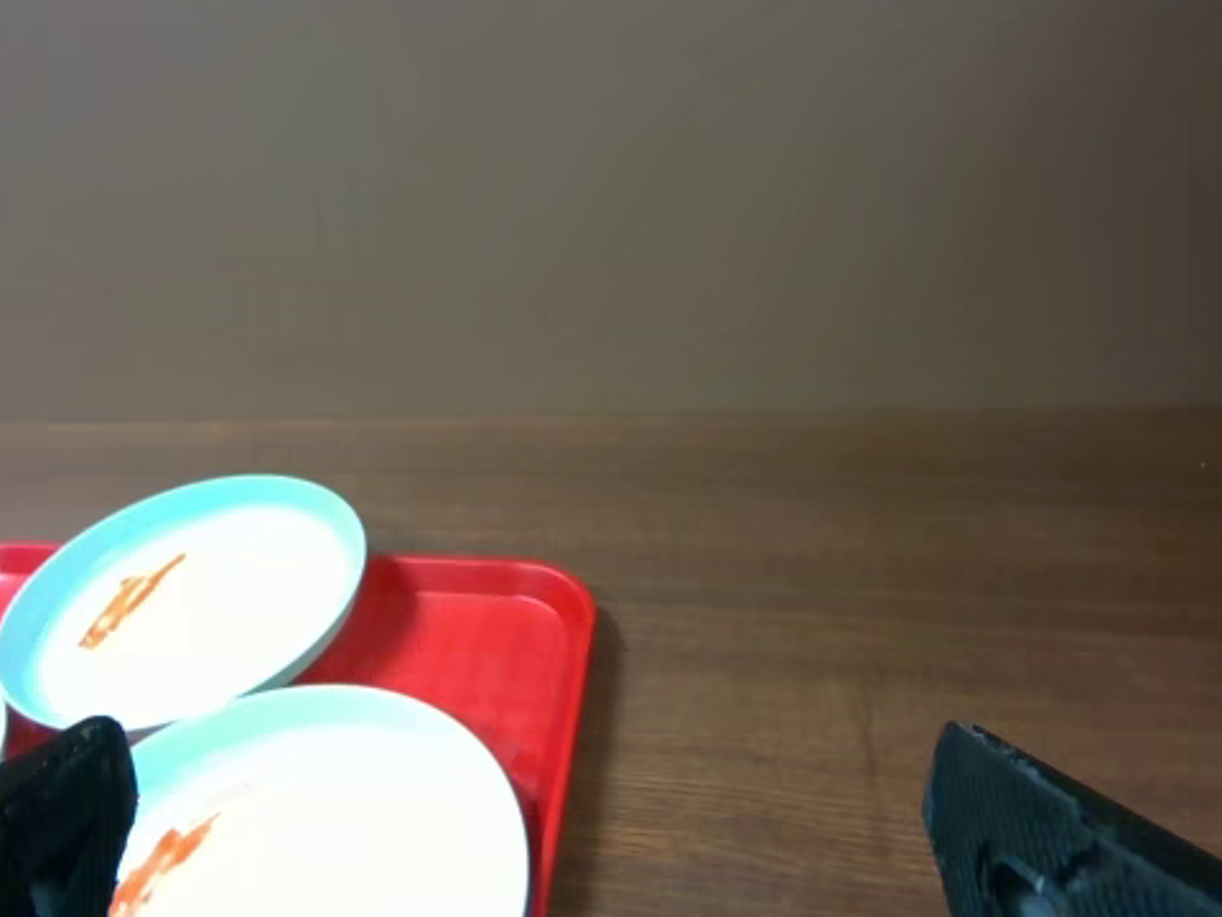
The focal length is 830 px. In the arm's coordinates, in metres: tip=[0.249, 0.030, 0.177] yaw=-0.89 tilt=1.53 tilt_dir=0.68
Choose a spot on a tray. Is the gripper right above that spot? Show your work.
Tray: at (490, 625)
Spot straight below the gripper: below the image
Offset right in the image ≈ -0.036 m
Offset up in the image ≈ 0.261 m
Image right, in the arm's axes = (cos(yaw), sin(yaw)) = (cos(-0.89), sin(-0.89)) = (0.629, -0.777)
Image up, in the arm's axes = (-sin(yaw), cos(yaw)) = (0.777, 0.629)
Move = offset right × image right + offset up × image up = -0.036 × (0.629, -0.777) + 0.261 × (0.777, 0.629) = (0.180, 0.192) m
New position = tip + move = (0.249, 0.030) + (0.180, 0.192) = (0.429, 0.222) m
Distance to move = √(0.180² + 0.192²) = 0.263 m
Lined up (within 0.02 m)? 0.263 ≥ 0.02, so no
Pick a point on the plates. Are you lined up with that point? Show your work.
Plates: at (182, 599)
Spot straight below the gripper: below the image
Offset right in the image ≈ -0.200 m
Offset up in the image ≈ 0.284 m
Image right, in the arm's axes = (cos(yaw), sin(yaw)) = (cos(-0.89), sin(-0.89)) = (0.629, -0.777)
Image up, in the arm's axes = (-sin(yaw), cos(yaw)) = (0.777, 0.629)
Move = offset right × image right + offset up × image up = -0.200 × (0.629, -0.777) + 0.284 × (0.777, 0.629) = (0.095, 0.334) m
New position = tip + move = (0.249, 0.030) + (0.095, 0.334) = (0.344, 0.364) m
Distance to move = √(0.095² + 0.334²) = 0.347 m
Lined up (within 0.02 m)? 0.347 ≥ 0.02, so no
